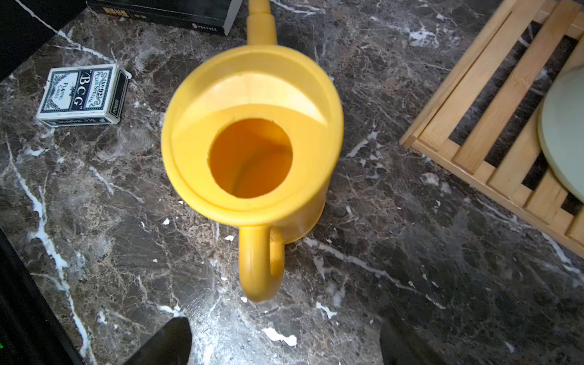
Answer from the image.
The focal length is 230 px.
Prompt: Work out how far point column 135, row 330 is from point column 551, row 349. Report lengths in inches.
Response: 13.6

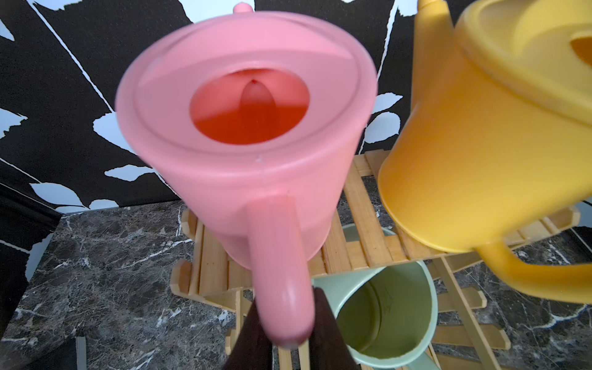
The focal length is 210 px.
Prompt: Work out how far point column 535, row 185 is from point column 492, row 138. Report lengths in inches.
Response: 1.1

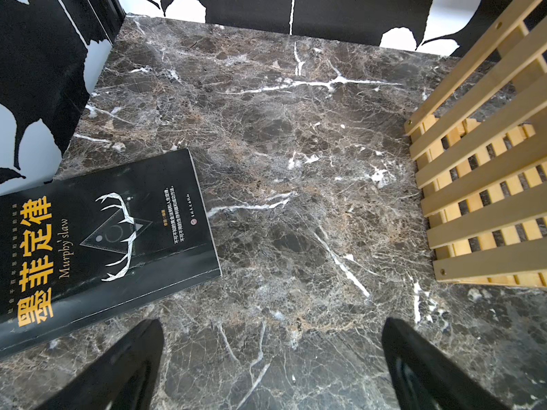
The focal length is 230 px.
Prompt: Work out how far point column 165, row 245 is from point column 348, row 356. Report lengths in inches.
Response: 8.3

